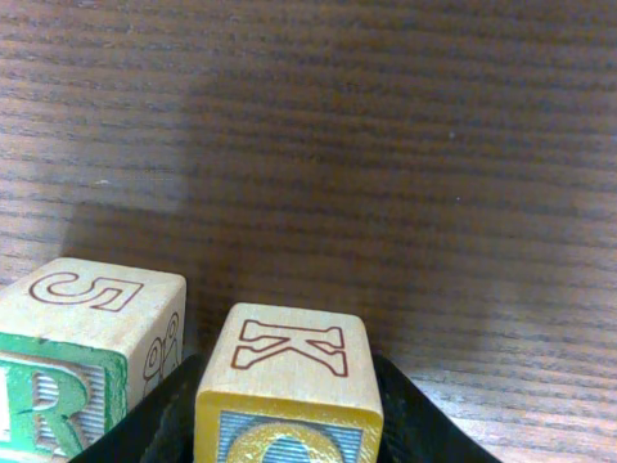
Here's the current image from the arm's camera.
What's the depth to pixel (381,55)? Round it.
8 cm
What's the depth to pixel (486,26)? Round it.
8 cm
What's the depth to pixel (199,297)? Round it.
9 cm
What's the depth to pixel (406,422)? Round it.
7 cm
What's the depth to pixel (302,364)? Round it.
7 cm
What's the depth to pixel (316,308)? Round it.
9 cm
